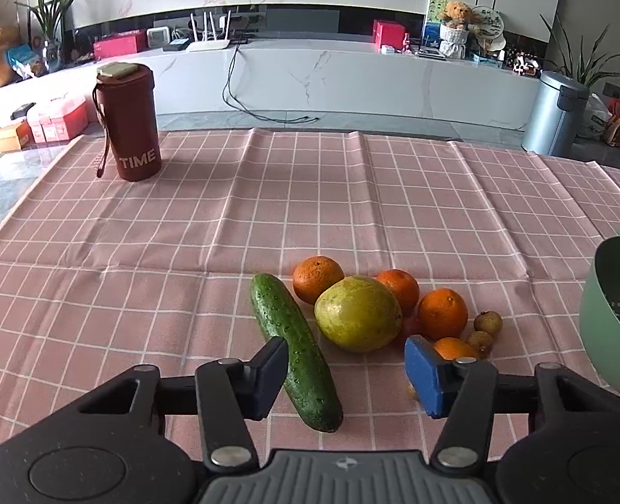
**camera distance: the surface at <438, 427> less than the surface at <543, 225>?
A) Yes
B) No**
A

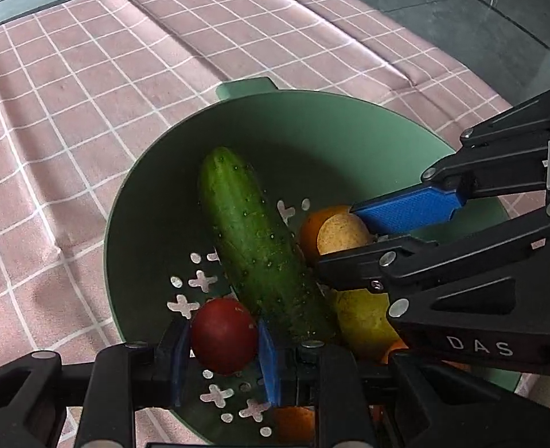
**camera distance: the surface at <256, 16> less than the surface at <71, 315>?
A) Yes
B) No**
B

